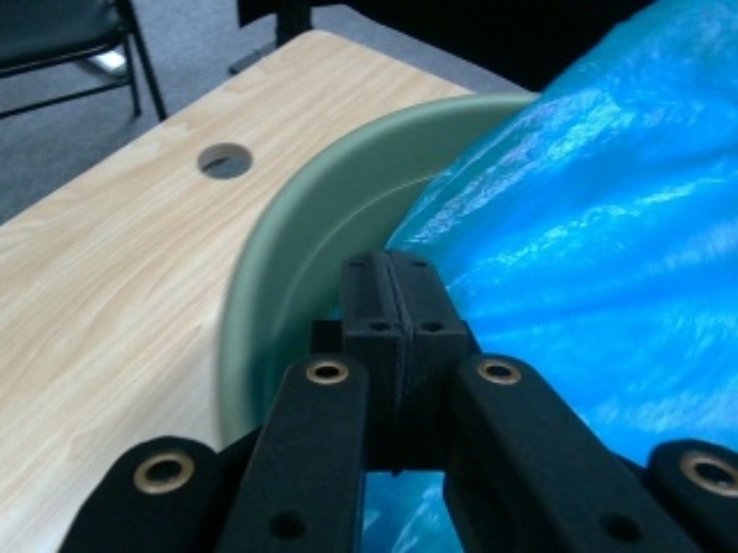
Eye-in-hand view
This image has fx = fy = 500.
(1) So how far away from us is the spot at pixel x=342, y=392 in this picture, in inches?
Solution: about 2.8 inches
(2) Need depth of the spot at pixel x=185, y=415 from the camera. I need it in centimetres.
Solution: about 30.6 centimetres
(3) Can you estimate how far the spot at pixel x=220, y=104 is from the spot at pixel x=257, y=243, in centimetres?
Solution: about 40.9 centimetres
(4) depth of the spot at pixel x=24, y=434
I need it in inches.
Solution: about 11.3 inches
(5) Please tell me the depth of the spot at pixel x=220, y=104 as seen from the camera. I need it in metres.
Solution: about 0.496 metres
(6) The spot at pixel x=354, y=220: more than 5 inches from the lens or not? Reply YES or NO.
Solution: YES
